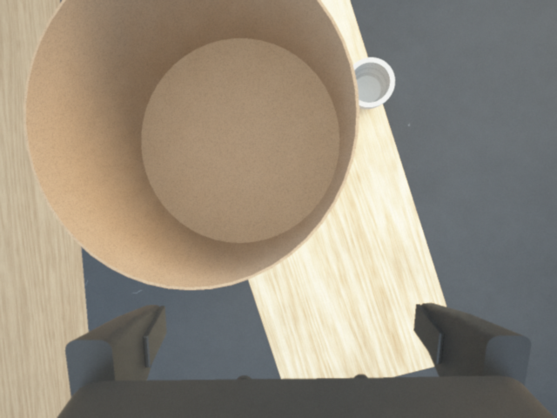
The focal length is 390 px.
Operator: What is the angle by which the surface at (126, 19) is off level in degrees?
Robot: 88
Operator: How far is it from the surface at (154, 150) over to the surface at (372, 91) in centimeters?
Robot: 25.4
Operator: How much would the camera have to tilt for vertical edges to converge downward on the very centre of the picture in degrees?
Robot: 8
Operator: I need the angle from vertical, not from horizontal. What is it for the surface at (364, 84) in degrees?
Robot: 90
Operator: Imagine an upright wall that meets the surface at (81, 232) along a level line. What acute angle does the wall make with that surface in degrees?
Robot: 1
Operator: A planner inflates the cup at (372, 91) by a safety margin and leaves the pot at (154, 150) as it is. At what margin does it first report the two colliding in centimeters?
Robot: 1.1
